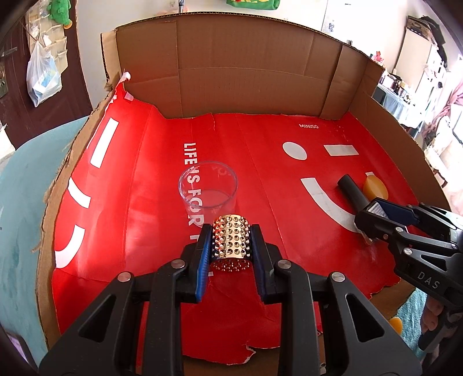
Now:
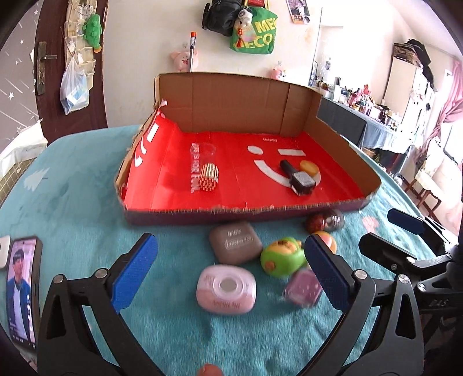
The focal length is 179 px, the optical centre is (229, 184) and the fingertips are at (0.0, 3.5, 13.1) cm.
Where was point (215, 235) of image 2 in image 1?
out of view
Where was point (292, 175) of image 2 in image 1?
[364, 211]
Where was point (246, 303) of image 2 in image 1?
out of view
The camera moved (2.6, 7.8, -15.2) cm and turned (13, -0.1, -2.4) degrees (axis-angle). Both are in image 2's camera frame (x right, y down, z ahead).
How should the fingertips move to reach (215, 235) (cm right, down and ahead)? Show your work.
In image 1: out of view, so can't triangulate
Estimated depth ≈ 17.7 cm
Right of the camera = (x - centre x) * depth / focal length = (215 - 229) * 17.7 / 179 = -1.4 cm
Down from the camera = (y - centre y) * depth / focal length = (235 - 184) * 17.7 / 179 = 5.0 cm
From the fingertips = (right, down, depth) - fingertips = (-1.4, 5.0, 17.7) - (0.0, 3.5, 13.1) = (-1.4, 1.5, 4.6) cm
Between the fingers? no
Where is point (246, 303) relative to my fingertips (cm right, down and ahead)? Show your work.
In image 1: out of view, so can't triangulate
Estimated depth ≈ 12.2 cm
Right of the camera ≈ 1.4 cm
Down from the camera ≈ 9.7 cm
From the fingertips = (right, down, depth) - fingertips = (1.4, 9.7, 12.2) - (0.0, 3.5, 13.1) = (1.4, 6.2, -0.9) cm
Between the fingers? no
